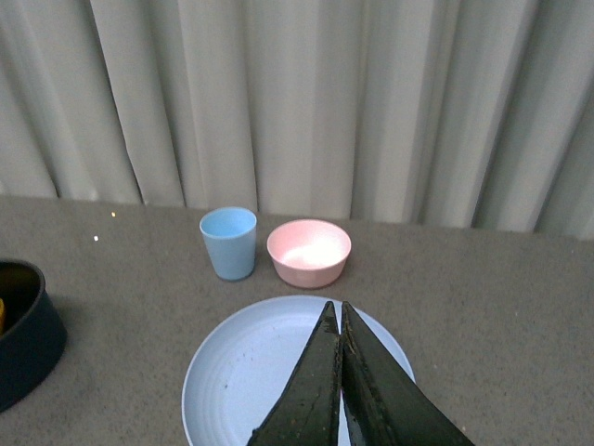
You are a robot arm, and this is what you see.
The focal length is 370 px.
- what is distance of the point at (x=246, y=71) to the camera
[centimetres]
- 57.1 cm
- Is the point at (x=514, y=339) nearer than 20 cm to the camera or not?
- no
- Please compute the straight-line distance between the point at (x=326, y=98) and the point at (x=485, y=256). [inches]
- 13.7 in
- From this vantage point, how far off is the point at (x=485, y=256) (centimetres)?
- 57.5 cm
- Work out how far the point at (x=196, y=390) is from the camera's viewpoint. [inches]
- 14.2 in
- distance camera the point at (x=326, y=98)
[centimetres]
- 55.3 cm
